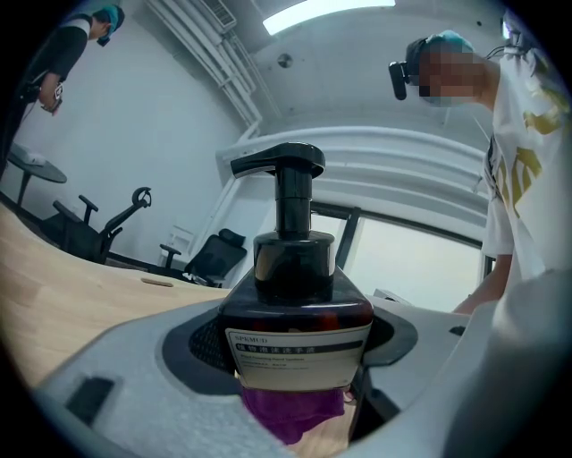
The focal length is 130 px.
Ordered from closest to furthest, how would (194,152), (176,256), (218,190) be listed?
(176,256), (194,152), (218,190)

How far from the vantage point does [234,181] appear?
1.802 meters

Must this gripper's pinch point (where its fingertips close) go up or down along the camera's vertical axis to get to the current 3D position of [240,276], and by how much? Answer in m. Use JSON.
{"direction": "down", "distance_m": 0.466}

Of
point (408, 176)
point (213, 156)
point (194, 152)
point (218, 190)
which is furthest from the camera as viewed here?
point (218, 190)

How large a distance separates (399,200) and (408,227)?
1.268 feet

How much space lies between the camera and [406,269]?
108.2 cm

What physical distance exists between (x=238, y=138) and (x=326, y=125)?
1460 mm

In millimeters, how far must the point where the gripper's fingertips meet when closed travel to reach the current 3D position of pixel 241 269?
1492

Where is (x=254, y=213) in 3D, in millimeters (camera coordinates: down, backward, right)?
(-214, -1693, -474)

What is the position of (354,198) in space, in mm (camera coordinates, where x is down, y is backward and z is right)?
(-326, -1294, 643)

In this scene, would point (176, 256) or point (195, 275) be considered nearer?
point (195, 275)

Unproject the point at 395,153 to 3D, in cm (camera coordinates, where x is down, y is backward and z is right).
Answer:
(-61.7, -84.5, 83.6)

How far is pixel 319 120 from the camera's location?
1.707m

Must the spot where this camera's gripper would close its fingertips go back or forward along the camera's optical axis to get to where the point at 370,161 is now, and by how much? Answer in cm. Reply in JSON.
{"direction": "forward", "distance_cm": 90.9}

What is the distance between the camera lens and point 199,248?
63.13 inches

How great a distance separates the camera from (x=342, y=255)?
1.321m

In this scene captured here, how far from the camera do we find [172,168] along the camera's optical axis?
51.88 inches

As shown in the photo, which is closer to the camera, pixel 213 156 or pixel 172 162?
pixel 172 162

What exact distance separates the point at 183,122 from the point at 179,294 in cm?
210.9

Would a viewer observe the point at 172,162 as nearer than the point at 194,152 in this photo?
Yes

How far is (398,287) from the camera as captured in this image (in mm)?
1063

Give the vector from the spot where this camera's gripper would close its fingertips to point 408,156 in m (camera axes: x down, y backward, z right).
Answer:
(-0.633, -0.685, 0.922)

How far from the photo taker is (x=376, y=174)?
1.153 meters

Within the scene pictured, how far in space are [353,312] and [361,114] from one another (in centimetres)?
236.0

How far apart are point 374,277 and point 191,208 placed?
95.84 inches

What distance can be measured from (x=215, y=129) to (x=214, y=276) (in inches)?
82.12

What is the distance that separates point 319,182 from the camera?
1468 mm
